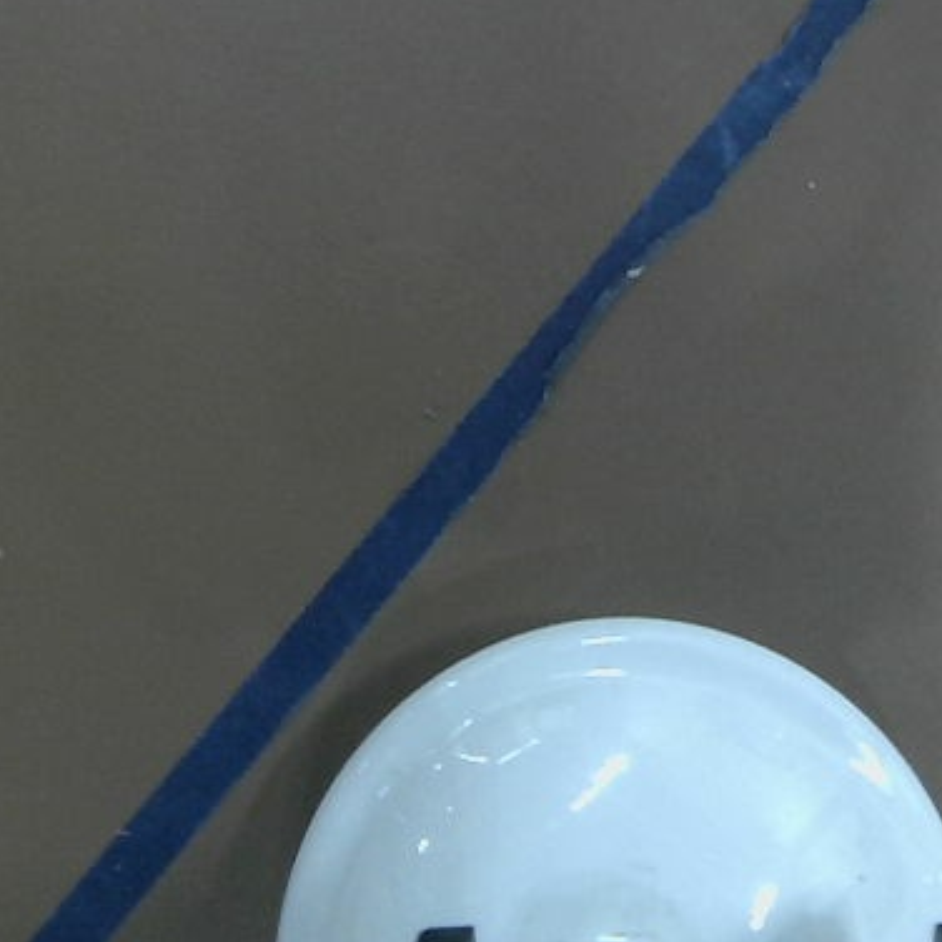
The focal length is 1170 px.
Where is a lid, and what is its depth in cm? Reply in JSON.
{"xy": [625, 797], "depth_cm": 18.6}
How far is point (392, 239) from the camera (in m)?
0.197
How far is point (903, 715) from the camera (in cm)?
19.0
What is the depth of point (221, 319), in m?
0.196
